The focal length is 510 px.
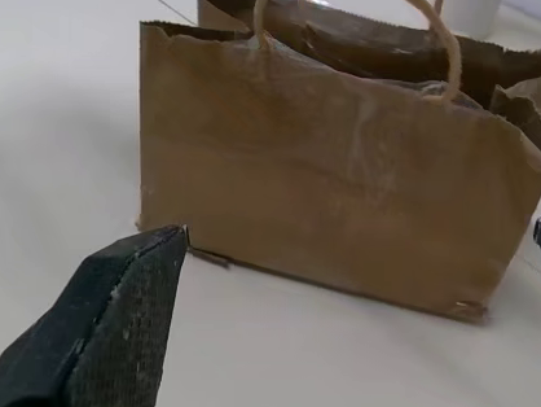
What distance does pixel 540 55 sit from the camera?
0.810ft

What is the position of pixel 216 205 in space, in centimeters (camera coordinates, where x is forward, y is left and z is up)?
(27.9, 2.8, -0.1)

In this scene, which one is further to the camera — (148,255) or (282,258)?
(282,258)

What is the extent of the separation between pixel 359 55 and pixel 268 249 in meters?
0.116

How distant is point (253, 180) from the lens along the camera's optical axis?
0.265m

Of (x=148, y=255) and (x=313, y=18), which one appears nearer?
(x=148, y=255)

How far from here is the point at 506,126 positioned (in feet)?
0.704

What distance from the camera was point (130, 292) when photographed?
0.075 m

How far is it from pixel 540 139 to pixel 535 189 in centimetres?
2.3

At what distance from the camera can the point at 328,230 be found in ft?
0.880

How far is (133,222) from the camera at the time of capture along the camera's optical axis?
32.1cm

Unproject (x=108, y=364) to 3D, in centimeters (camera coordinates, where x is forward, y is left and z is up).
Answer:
(6.8, 2.1, -2.1)

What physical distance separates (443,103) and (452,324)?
0.421 ft

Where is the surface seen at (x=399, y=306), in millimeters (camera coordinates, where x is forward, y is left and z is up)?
(285, -73, -58)

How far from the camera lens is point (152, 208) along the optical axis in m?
0.290

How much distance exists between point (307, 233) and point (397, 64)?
101 mm

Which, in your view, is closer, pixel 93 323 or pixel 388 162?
pixel 93 323

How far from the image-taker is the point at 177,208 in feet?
0.938

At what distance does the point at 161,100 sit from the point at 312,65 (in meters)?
0.078

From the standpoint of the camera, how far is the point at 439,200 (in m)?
0.241

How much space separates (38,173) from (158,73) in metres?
0.147
